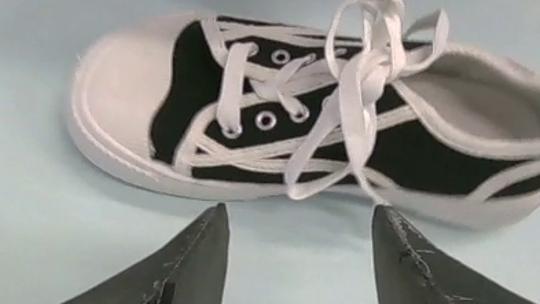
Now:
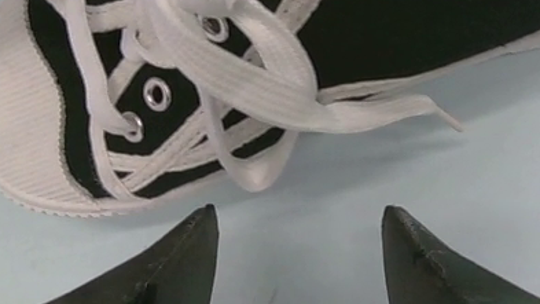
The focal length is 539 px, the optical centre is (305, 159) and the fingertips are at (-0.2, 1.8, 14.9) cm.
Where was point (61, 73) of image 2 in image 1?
[179, 76]
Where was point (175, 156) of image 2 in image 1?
[248, 158]
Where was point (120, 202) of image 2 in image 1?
[170, 170]
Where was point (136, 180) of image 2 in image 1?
[205, 160]
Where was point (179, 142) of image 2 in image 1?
[259, 151]
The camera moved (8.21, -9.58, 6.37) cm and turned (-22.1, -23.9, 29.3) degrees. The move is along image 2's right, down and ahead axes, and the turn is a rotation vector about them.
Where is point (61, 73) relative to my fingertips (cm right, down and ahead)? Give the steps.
Match in image 1: (179, 76)
Lens distortion: small
Corrected for the turn = (179, 76) rotated by (22.1, 23.9, -29.3) degrees = (314, -125)
Parallax in x = 314 - 61 = 253 px
Pixels from centre = 314 - 305 = 9 px
Depth = (focal length * move right - pixels from centre * move ahead) / parallax = (539 * 8.21 - 9 * 6.37) / 253 = (4425.19 - 57.33) / 253 = 4367.86 / 253 = 17.3 cm
Right of the camera = (x - centre x) * depth / focal length = (61 - 305) * 17.3 / 539 = -7.8 cm
Down from the camera = (y - centre y) * depth / focal length = (73 - 159) * 17.3 / 539 = -2.8 cm
Offset = (right, down, depth) - fingertips = (-7.8, -2.8, 17.3) - (-0.2, 1.8, 14.9) = (-7.6, -4.6, 2.4) cm
If I closed now, would that point be between the fingertips? no
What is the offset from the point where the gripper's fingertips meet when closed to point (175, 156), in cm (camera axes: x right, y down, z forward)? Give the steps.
Match in image 1: (248, 158)
Lens distortion: small
Corrected for the turn = (248, 158) rotated by (22.1, 23.9, -29.3) degrees = (425, -89)
Parallax in x = 425 - 175 = 250 px
Pixels from centre = 425 - 305 = 120 px
Depth = (focal length * move right - pixels from centre * move ahead) / parallax = (539 * 8.21 - 120 * 6.37) / 250 = (4425.19 - 764.4) / 250 = 3660.79 / 250 = 14.6 cm
Right of the camera = (x - centre x) * depth / focal length = (175 - 305) * 14.6 / 539 = -3.5 cm
Down from the camera = (y - centre y) * depth / focal length = (156 - 159) * 14.6 / 539 = -0.1 cm
Offset = (right, down, depth) - fingertips = (-3.5, -0.1, 14.6) - (-0.2, 1.8, 14.9) = (-3.3, -1.9, -0.3) cm
If I closed now, would that point be between the fingertips? maybe
